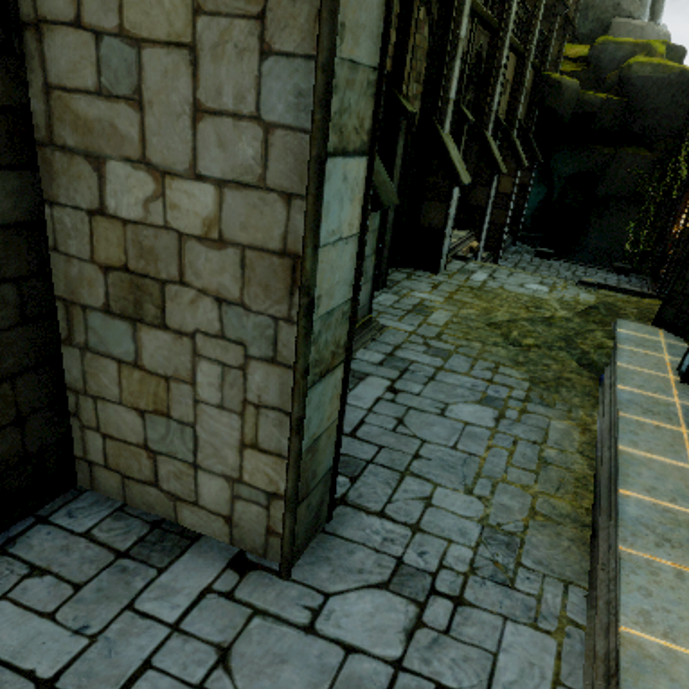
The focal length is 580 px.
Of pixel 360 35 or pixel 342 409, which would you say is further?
pixel 342 409

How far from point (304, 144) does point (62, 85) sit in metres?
2.04

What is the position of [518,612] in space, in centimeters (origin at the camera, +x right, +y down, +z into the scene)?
(160, 246, 499)

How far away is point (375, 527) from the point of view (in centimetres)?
590

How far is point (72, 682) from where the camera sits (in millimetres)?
4020

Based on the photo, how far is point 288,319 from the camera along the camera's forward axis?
14.5ft

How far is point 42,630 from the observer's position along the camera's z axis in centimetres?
441

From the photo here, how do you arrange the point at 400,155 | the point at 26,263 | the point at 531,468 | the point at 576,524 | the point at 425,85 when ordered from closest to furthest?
1. the point at 26,263
2. the point at 576,524
3. the point at 531,468
4. the point at 400,155
5. the point at 425,85

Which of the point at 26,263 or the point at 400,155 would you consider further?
the point at 400,155

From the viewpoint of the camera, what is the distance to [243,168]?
4.19m

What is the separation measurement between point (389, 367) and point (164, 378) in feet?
17.2

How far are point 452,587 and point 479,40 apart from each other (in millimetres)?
17535

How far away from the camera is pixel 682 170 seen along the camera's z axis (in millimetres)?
29525

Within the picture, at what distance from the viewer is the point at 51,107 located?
472 centimetres

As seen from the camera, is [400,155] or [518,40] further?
[518,40]

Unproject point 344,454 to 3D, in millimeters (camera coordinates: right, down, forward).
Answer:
(15, 1409, 7166)

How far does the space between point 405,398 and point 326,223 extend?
16.5 feet

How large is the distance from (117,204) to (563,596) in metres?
5.24

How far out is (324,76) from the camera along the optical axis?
3.63m

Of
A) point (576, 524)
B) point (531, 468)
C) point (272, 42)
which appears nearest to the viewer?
point (272, 42)

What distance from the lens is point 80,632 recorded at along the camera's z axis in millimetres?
4430

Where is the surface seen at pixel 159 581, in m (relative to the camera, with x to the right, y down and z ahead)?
(-1.61, 2.10, 4.96)

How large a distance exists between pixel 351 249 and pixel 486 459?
3.95 metres
